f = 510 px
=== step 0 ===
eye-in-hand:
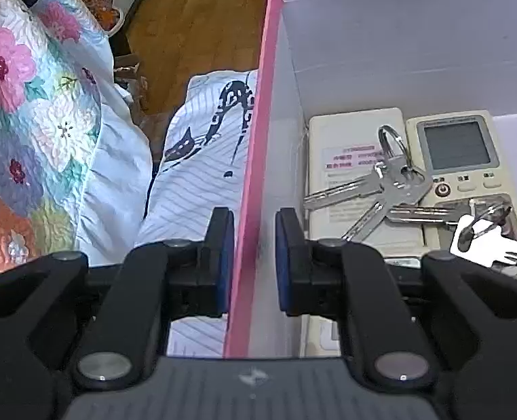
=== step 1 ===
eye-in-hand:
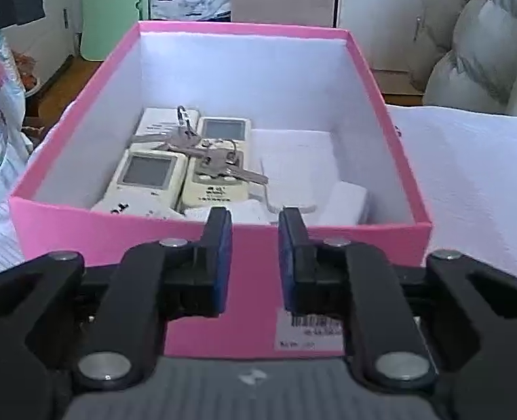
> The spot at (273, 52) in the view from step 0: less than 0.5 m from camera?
yes
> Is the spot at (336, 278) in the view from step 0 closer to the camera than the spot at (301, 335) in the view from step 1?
yes
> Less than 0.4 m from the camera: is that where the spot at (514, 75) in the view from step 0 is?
yes
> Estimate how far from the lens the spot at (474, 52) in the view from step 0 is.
0.242 m
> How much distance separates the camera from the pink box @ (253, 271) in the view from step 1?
0.241 m
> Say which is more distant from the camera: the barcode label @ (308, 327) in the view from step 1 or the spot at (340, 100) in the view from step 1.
the spot at (340, 100) in the view from step 1
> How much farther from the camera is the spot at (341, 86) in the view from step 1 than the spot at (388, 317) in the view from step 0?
0.390 m
